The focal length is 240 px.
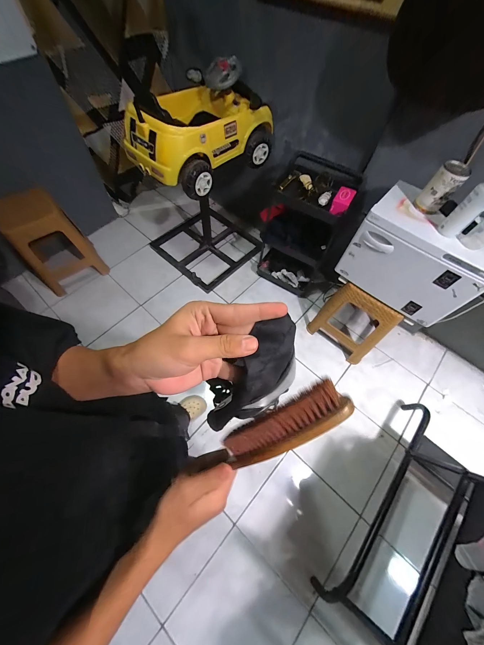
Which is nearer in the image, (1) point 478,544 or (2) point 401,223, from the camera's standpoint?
(1) point 478,544

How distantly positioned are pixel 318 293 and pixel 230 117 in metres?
1.06

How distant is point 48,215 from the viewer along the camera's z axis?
1.26 meters

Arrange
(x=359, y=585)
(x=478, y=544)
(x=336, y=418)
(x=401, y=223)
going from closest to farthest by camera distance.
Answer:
1. (x=336, y=418)
2. (x=478, y=544)
3. (x=401, y=223)
4. (x=359, y=585)

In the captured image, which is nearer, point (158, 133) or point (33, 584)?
point (33, 584)

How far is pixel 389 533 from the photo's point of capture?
3.441ft

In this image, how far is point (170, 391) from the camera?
223mm

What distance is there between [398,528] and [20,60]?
102.38 inches

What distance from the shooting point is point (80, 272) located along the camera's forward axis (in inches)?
62.57

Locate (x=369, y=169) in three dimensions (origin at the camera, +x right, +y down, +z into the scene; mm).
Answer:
(572, -694, 1066)

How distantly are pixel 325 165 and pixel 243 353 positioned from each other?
1.35m

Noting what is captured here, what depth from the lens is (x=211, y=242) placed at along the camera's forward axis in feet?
5.79

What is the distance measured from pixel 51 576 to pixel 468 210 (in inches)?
47.09

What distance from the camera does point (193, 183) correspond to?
998 mm

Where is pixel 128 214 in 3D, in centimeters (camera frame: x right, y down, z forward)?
(-94.7, -89.9, 194.9)

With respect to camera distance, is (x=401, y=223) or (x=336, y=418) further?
(x=401, y=223)

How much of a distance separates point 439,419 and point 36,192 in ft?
8.14

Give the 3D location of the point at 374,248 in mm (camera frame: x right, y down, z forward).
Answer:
(510, -285, 915)

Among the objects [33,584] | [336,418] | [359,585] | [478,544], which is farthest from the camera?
[359,585]

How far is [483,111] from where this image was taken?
0.77 m

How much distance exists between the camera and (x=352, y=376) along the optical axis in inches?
54.94

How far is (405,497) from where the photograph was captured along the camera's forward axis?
3.662 ft

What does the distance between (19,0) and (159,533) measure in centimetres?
162.5
